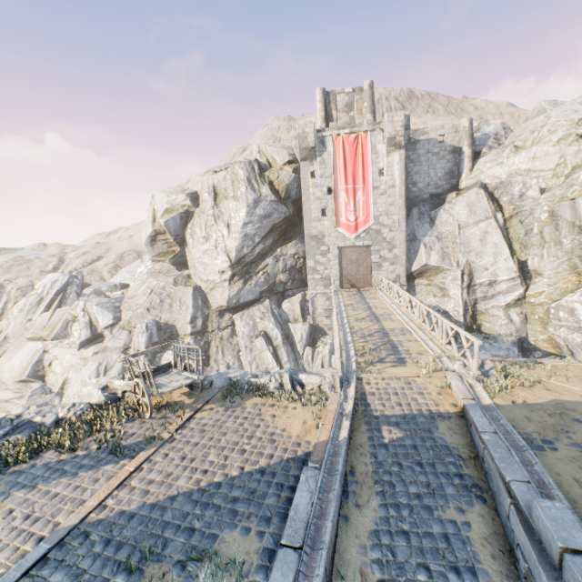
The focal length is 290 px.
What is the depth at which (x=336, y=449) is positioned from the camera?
6.67 m

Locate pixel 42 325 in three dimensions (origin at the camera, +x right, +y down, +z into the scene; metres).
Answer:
(-26.39, 3.62, 30.88)

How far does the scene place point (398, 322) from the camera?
15.7m

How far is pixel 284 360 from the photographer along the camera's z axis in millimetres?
26578

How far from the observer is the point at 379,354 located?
11.7 metres

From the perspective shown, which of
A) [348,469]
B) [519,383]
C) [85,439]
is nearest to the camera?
[348,469]

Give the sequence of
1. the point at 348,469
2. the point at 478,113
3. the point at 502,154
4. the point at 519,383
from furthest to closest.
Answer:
the point at 478,113
the point at 502,154
the point at 519,383
the point at 348,469

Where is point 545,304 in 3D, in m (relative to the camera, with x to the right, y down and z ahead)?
(18.21, 0.94, 20.84)

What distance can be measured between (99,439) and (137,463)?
175 cm

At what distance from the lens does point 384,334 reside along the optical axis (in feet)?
46.0

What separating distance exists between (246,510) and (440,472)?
4352 mm

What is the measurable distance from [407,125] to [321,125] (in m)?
7.28

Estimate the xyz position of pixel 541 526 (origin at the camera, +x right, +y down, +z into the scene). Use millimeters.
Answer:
(3699, 3484, 4297)

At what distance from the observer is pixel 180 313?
96.1 ft

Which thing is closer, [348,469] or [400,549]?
[400,549]

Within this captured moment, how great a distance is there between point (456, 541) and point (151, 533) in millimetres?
5435

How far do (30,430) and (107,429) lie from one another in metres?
2.20

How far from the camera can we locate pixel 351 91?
29.4m

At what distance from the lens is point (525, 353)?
2098 cm

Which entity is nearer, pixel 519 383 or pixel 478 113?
pixel 519 383

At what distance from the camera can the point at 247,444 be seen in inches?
280

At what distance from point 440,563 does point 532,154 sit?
96.3 ft

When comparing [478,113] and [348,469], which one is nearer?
[348,469]
